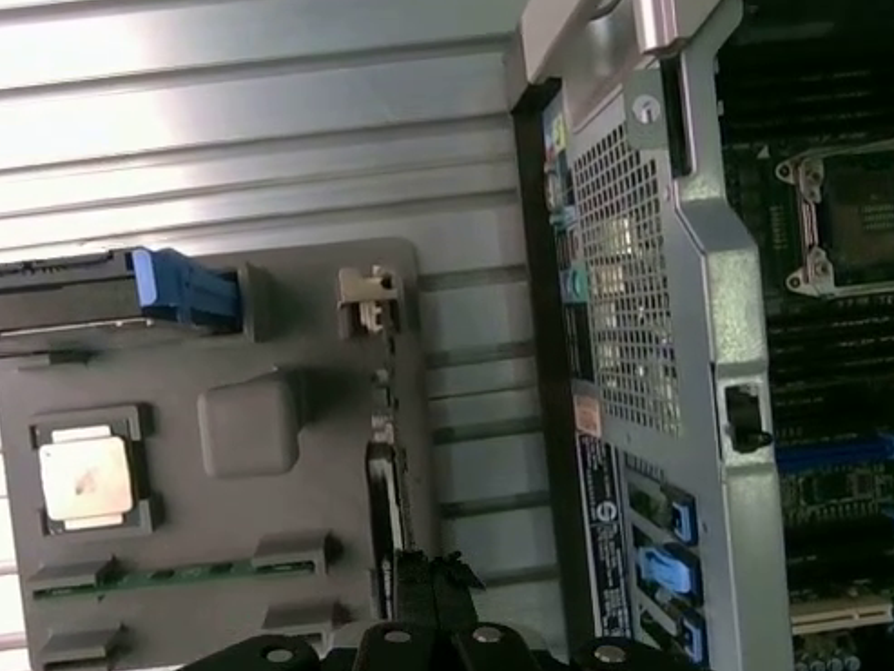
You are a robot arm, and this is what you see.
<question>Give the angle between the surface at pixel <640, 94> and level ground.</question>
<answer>4°</answer>
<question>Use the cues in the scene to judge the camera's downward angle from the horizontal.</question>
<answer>85°</answer>
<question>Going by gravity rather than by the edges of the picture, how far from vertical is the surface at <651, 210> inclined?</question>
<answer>1°</answer>
